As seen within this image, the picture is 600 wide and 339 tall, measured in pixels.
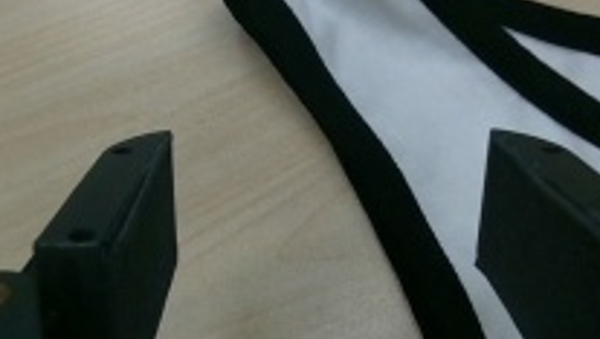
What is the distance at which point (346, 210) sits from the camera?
0.15m

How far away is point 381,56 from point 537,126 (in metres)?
0.04

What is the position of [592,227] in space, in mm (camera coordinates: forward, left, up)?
(74, -34, -7)

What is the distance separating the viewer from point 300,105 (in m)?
0.16

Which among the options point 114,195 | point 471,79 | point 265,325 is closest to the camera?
point 114,195

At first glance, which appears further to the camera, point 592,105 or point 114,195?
point 592,105

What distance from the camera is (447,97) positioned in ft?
0.51

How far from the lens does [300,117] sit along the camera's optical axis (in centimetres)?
15.9

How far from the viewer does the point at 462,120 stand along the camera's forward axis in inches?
5.99

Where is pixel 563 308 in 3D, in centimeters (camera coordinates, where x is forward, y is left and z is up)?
(8.1, -3.3, -1.7)

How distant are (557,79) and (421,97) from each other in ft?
0.11

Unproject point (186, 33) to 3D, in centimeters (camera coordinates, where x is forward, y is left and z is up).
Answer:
(17.4, 3.2, 3.8)

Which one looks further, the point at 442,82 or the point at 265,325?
the point at 442,82

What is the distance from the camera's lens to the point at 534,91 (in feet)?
0.50

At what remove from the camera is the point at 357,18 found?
0.17 m

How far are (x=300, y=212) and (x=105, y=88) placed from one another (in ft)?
0.21

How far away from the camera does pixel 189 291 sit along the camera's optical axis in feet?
0.46

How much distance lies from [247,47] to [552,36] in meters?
0.08

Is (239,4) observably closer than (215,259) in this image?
No

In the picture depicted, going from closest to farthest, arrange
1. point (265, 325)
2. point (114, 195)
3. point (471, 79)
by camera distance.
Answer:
point (114, 195), point (265, 325), point (471, 79)

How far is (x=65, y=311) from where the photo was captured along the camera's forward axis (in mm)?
72

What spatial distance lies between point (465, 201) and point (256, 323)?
2.12 inches
